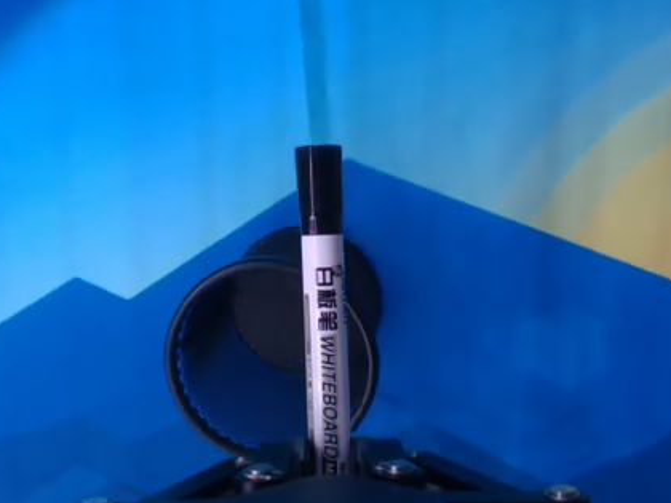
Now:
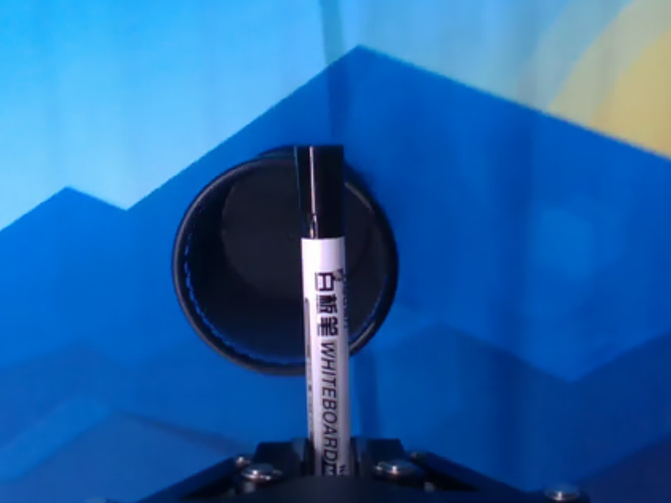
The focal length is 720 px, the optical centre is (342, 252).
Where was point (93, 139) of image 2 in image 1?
[100, 233]
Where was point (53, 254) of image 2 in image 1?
[61, 336]
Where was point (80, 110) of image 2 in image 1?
[89, 207]
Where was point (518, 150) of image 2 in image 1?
[502, 261]
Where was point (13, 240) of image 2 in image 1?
[26, 321]
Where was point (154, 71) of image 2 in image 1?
[156, 173]
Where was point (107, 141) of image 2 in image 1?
[113, 235]
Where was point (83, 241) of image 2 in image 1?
[89, 326]
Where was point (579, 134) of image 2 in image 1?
[563, 248]
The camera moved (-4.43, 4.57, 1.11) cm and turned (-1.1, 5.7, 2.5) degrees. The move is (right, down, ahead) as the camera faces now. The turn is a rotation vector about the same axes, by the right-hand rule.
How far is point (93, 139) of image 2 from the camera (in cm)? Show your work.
Same point in image 1: (100, 233)
Lens distortion: small
Without the rotation = (100, 233) rotated by (1.1, -5.7, -2.5) degrees = (16, 231)
Parallax in y = 231 - 139 = 92 px
Pixels from centre = 231 - 252 = -21 px
Depth = (focal length * move down - pixels from centre * move ahead) / parallax = (720 * 4.57 - (-21) * 1.11) / 92 = (3290.4 - (-23.31)) / 92 = 3313.71 / 92 = 36.0 cm
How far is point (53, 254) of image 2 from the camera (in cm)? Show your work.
Same point in image 1: (61, 336)
Lens distortion: small
Without the rotation = (61, 336) rotated by (1.1, -5.7, -2.5) degrees = (-20, 340)
Parallax in y = 340 - 254 = 86 px
Pixels from centre = 340 - 252 = 88 px
Depth = (focal length * move down - pixels from centre * move ahead) / parallax = (720 * 4.57 - 88 * 1.11) / 86 = (3290.4 - 97.68) / 86 = 3192.72 / 86 = 37.1 cm
